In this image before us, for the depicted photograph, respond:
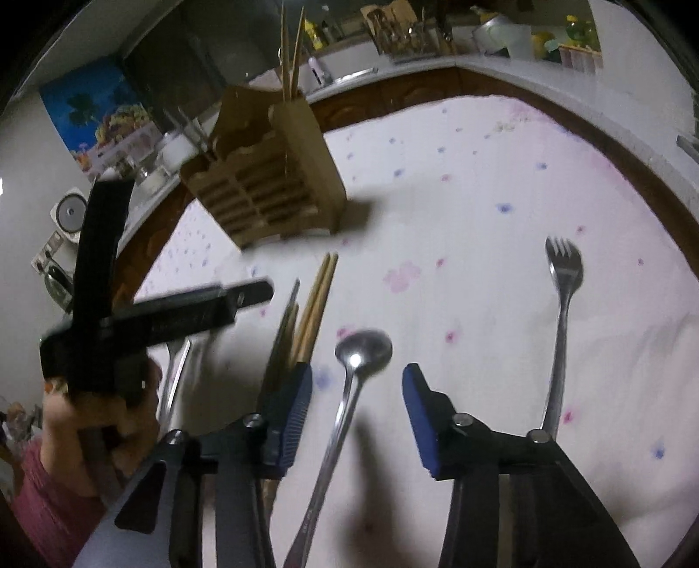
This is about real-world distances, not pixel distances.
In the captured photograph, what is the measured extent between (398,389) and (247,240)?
0.25m

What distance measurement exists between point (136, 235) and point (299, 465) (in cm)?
124.7

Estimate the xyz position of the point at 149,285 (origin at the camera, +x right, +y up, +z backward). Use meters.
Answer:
(-0.393, 0.028, -0.403)

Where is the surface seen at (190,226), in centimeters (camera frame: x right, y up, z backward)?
(-35.5, 15.7, -48.7)

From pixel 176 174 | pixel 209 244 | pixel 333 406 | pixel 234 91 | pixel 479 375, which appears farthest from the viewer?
pixel 176 174

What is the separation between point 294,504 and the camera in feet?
0.40

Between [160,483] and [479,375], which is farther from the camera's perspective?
[479,375]

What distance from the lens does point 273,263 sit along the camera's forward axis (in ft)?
0.88

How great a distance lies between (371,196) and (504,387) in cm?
23.1

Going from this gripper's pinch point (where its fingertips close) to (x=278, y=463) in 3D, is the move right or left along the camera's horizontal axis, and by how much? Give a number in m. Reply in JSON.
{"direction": "left", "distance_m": 0.023}

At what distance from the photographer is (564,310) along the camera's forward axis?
0.13 m

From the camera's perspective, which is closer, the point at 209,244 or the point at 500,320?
the point at 500,320

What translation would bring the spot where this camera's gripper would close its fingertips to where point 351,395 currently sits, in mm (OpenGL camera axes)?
(-4, -21, -26)

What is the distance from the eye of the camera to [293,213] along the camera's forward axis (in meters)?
0.25

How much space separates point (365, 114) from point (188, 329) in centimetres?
122.4

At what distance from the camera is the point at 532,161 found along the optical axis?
0.22 meters

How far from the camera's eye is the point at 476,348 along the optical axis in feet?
0.47

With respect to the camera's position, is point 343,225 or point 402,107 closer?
point 343,225

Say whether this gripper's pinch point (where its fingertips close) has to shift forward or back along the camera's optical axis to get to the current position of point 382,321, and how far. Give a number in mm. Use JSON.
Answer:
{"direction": "forward", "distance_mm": 50}

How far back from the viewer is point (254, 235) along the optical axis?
292mm

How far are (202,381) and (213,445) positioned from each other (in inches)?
6.69

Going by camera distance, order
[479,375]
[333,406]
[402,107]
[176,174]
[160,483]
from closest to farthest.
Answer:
[160,483] < [479,375] < [333,406] < [402,107] < [176,174]

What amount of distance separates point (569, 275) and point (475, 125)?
0.31 m

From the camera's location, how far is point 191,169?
23.7 centimetres

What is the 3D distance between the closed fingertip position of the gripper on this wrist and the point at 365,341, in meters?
0.04

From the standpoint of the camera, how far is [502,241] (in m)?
0.18

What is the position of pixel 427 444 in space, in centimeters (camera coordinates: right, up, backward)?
(2.4, -4.7, -7.6)
